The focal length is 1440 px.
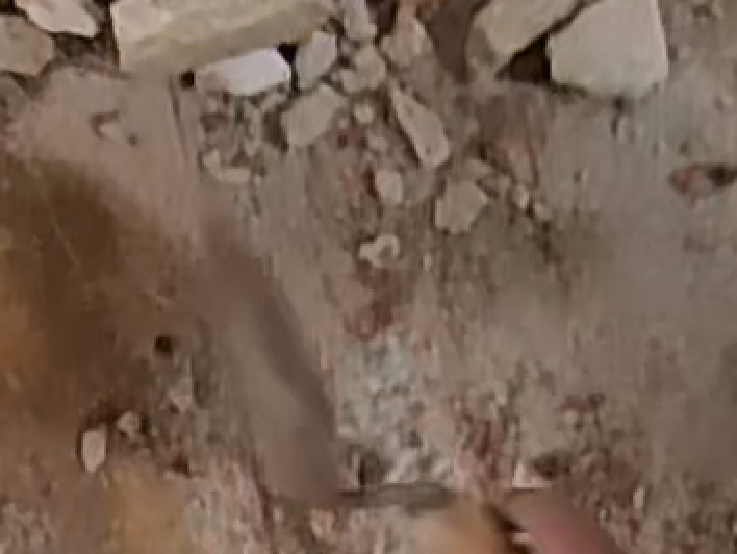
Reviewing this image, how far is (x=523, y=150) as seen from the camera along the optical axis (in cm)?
62.0

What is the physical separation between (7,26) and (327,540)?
255 mm

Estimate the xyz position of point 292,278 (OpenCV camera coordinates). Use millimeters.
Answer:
(-33, 0, 626)

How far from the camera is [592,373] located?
0.615m

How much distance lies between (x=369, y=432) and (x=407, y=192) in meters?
0.103

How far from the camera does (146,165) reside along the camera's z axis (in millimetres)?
606

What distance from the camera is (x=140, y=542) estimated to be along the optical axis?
0.605 metres

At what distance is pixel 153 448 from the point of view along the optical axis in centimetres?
60.5

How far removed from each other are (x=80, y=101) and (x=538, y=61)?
19.6cm

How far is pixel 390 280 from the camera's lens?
616 mm

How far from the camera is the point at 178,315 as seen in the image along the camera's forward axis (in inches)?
23.74

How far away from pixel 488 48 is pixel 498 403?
14.9 cm

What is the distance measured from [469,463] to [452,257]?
87mm

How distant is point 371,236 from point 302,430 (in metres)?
0.109

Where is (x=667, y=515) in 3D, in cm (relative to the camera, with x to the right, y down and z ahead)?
(12.2, 9.7, 60.9)

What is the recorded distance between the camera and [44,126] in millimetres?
610

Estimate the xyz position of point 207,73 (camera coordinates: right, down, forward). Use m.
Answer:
(-0.069, -0.087, 0.609)

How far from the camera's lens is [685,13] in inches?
24.40
